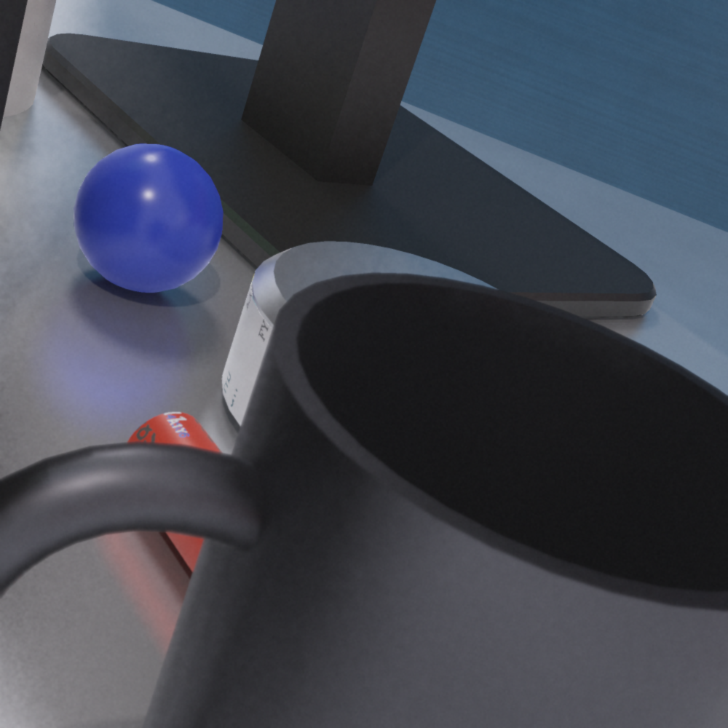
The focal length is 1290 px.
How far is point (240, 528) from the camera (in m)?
0.144
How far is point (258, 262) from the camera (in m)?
0.391
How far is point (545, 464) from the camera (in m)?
0.198
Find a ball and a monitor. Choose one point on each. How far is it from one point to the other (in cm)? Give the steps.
Ball: at (148, 218), depth ≈ 33.0 cm
Monitor: at (334, 150), depth ≈ 45.3 cm
Gap across the image ≈ 5.8 cm
Depth gap = 45.3 − 33.0 = 12.3 cm
Straight-line distance = √(gap across the image² + depth gap²) = √(5.8² + 12.3²) = 13.6 cm
